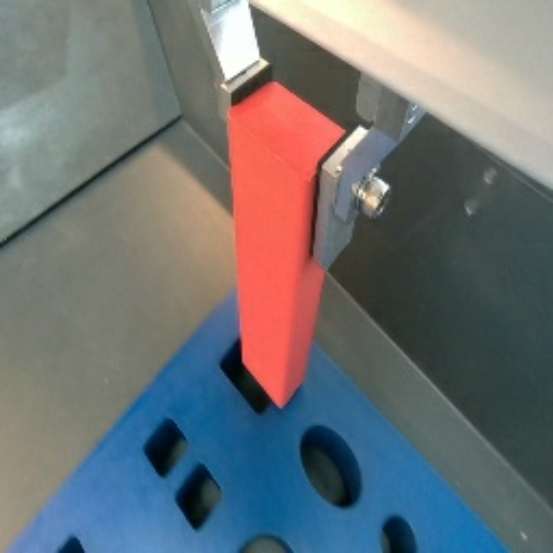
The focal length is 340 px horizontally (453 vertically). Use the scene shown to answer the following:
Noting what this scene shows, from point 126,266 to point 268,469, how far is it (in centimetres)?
21.1

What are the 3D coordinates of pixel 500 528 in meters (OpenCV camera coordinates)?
(0.173, 0.143, 0.252)

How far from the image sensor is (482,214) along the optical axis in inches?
9.08

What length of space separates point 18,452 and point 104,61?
30.9cm

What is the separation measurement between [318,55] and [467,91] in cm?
23.6

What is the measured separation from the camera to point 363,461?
0.22m

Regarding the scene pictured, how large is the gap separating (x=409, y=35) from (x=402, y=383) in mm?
265

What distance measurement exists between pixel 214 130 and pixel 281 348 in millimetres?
273

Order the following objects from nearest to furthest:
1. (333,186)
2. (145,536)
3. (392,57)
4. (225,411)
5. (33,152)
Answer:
(392,57)
(333,186)
(145,536)
(225,411)
(33,152)

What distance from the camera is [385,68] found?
78 millimetres

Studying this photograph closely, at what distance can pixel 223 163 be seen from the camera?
399mm

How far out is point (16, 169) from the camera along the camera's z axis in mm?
342

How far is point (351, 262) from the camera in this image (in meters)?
0.32

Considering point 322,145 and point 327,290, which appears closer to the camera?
point 322,145

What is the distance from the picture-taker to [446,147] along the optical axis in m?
0.23

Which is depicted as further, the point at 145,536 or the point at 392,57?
the point at 145,536

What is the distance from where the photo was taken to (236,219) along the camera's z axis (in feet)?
0.49

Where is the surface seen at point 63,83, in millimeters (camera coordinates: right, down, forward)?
(-223, -156, 360)

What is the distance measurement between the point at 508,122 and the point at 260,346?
0.15 m

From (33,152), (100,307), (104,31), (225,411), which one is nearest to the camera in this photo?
(225,411)

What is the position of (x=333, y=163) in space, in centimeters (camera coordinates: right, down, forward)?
(2.0, -2.7, 10.9)

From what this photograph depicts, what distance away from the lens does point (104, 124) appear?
0.38 metres

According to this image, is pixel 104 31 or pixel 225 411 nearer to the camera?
pixel 225 411
